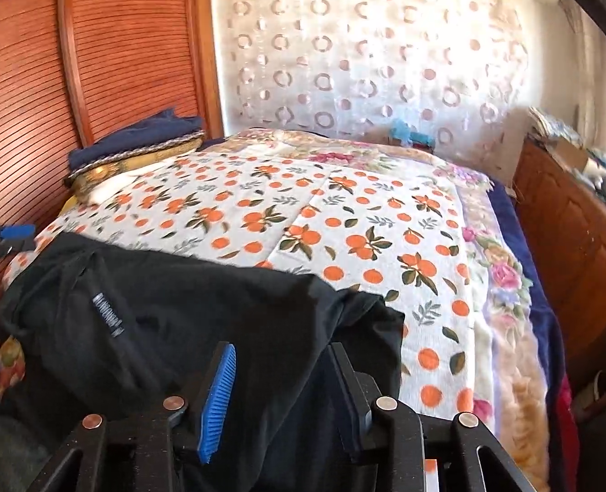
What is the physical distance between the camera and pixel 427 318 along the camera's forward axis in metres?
0.248

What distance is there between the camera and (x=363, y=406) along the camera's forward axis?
7.3 centimetres

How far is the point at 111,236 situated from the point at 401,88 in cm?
207.1

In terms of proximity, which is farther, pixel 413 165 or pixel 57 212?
pixel 413 165

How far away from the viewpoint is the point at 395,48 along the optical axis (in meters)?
1.597

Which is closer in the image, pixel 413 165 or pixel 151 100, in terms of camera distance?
pixel 151 100

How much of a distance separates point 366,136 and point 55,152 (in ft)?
6.558

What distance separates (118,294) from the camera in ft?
0.737

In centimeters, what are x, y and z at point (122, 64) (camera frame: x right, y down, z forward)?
(-67.1, -74.5, 78.3)

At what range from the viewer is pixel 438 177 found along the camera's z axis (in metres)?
1.165

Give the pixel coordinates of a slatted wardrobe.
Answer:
(31,105)

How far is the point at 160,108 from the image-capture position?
3.490 feet

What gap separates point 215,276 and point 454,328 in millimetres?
227

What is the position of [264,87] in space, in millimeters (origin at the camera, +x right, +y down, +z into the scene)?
(-286, -1324, 2090)

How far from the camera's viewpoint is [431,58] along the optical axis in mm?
1532

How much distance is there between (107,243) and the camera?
31.0cm

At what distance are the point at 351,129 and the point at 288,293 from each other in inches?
84.03

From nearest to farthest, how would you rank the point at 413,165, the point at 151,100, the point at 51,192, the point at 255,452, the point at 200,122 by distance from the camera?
the point at 255,452, the point at 200,122, the point at 51,192, the point at 151,100, the point at 413,165
